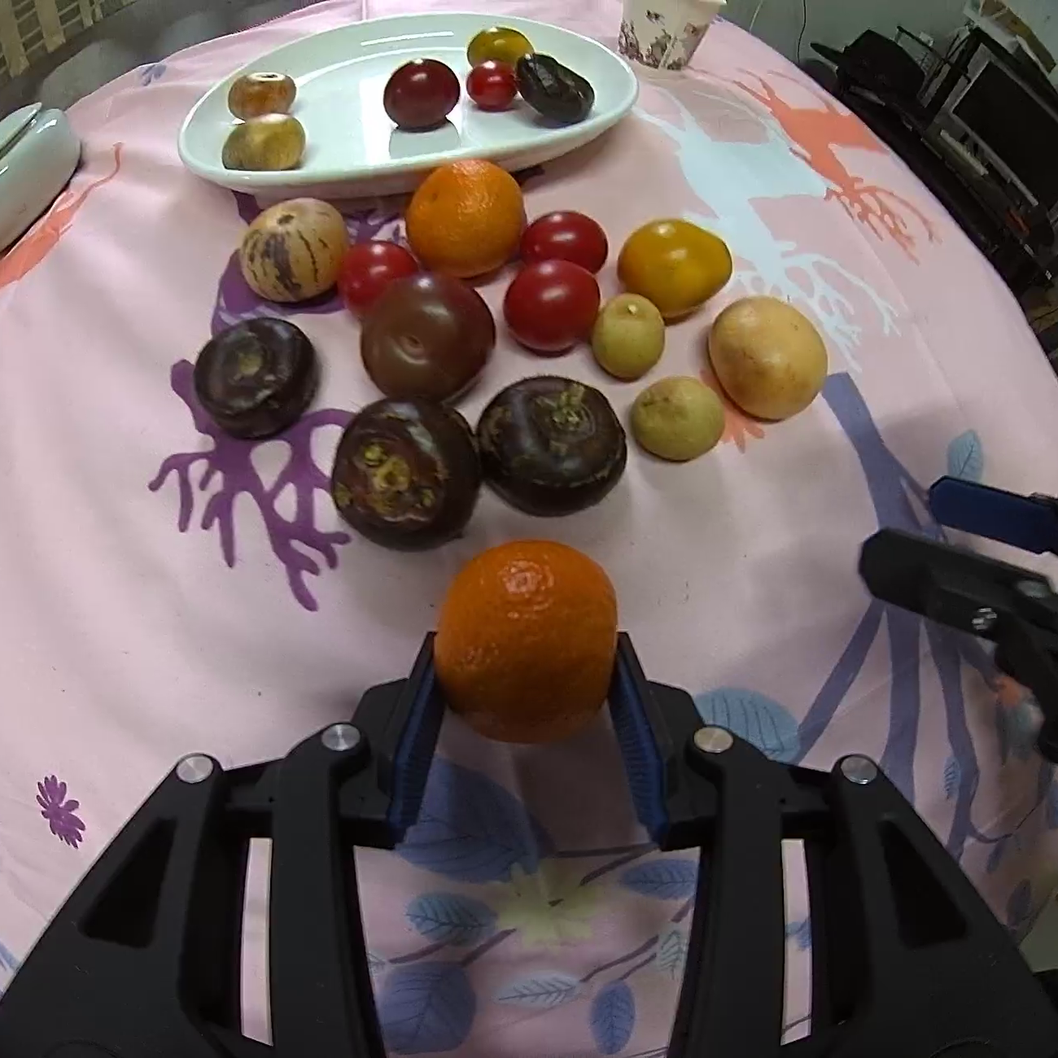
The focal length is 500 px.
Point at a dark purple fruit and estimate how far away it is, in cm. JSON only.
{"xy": [554, 449], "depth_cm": 13.2}
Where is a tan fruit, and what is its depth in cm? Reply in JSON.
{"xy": [767, 354], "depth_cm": 14.4}
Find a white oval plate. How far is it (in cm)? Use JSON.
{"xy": [382, 148], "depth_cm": 18.9}
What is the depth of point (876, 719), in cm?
13.7
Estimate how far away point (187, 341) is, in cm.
15.4
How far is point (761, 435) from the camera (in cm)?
16.5
